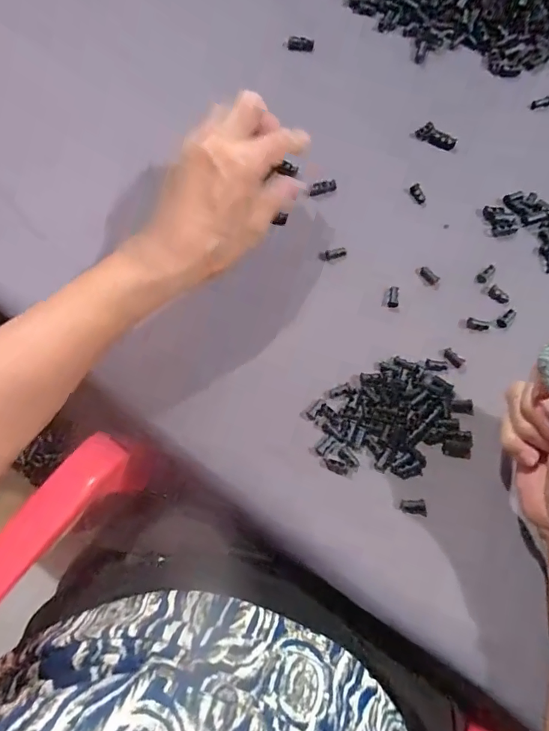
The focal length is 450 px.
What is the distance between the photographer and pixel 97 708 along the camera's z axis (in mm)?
211

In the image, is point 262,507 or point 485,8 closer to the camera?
point 262,507

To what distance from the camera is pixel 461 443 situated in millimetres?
329

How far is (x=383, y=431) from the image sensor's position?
0.328 meters

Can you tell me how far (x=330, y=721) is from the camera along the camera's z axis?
0.271m

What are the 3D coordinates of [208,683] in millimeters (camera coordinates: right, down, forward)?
(-39, 185, 263)

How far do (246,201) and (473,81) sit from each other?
288 millimetres

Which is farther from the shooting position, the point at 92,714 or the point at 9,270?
the point at 9,270

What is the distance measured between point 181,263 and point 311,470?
18.6cm

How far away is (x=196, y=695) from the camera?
0.246 m

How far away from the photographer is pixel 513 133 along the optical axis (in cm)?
40.7

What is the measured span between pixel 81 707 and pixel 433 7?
23.40 inches

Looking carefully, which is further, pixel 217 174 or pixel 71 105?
pixel 71 105

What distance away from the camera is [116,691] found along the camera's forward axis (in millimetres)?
228

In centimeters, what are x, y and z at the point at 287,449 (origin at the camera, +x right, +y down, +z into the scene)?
(1.0, 6.8, 36.3)

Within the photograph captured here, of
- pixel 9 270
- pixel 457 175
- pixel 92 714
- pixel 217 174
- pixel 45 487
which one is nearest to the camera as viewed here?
pixel 92 714

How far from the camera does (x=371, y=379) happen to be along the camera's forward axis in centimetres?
33.9

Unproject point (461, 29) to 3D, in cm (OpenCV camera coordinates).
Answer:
(17.8, -32.1, 43.2)

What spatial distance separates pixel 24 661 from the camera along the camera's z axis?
299mm

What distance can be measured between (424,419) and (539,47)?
14.95 inches

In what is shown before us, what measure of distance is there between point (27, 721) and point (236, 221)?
283 mm

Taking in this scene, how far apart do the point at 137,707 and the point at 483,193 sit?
435 mm

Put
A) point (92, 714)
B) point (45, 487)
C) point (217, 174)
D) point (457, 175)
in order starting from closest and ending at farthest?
point (92, 714) < point (217, 174) < point (45, 487) < point (457, 175)
